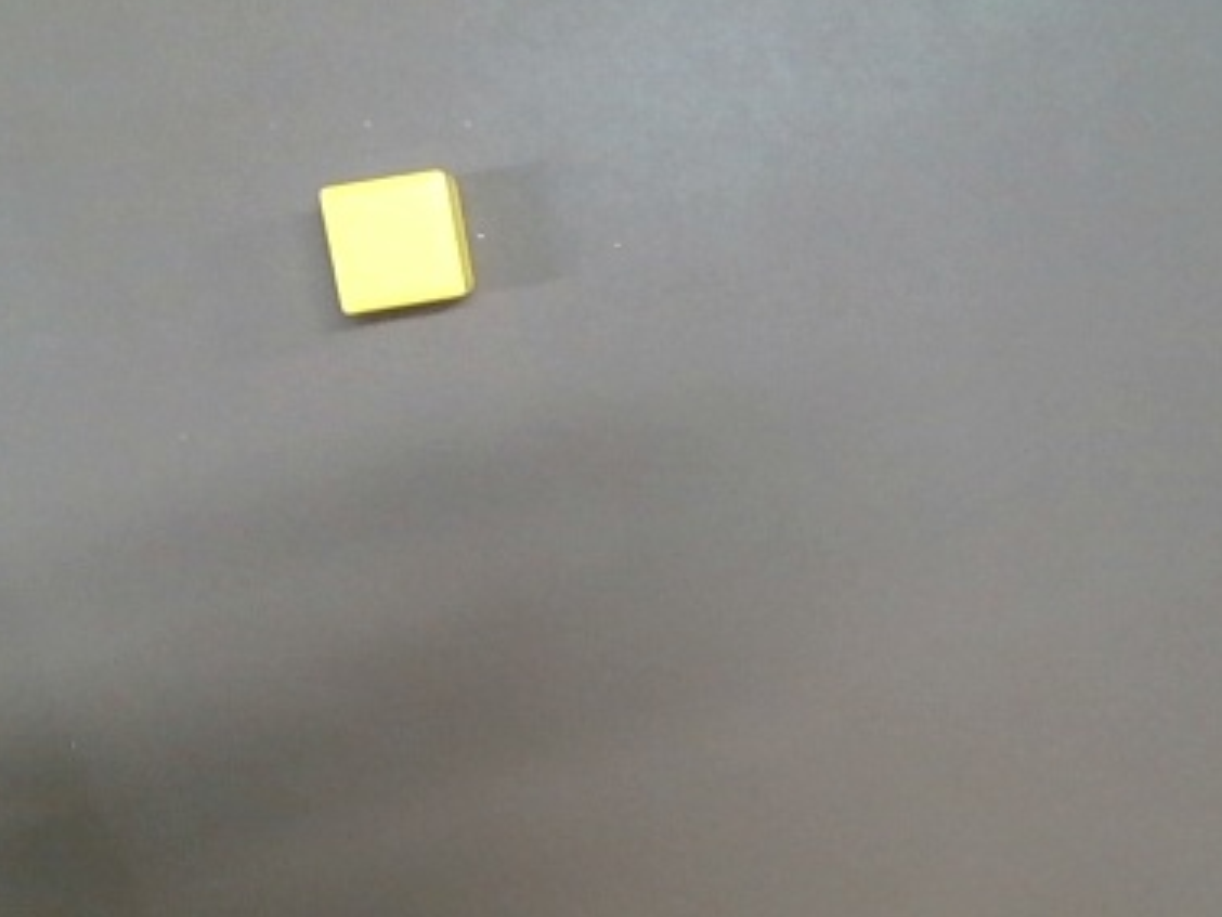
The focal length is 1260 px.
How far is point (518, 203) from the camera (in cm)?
53.9
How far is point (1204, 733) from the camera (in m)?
0.607
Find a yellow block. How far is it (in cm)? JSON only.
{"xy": [398, 232], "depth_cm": 50.0}
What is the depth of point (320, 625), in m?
0.577
